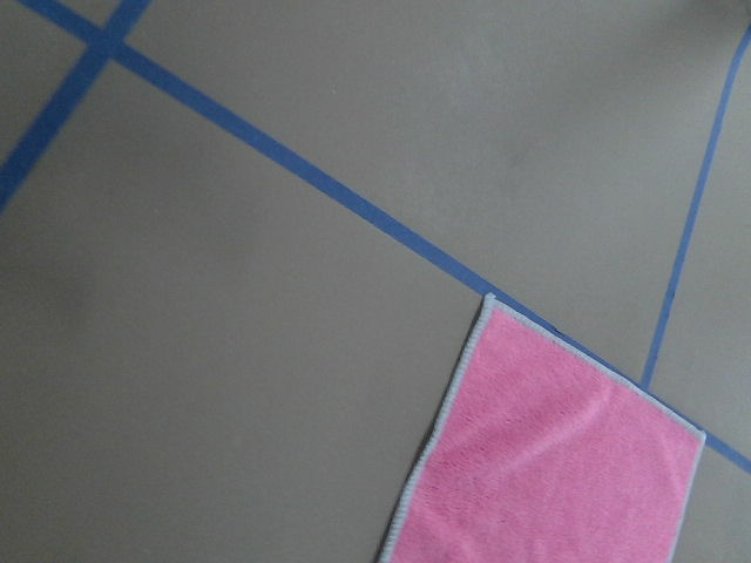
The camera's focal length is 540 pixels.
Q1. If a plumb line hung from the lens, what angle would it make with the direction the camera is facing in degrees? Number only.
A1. 28

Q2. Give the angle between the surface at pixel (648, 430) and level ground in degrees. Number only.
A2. 1

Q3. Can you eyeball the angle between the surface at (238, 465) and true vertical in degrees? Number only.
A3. 90

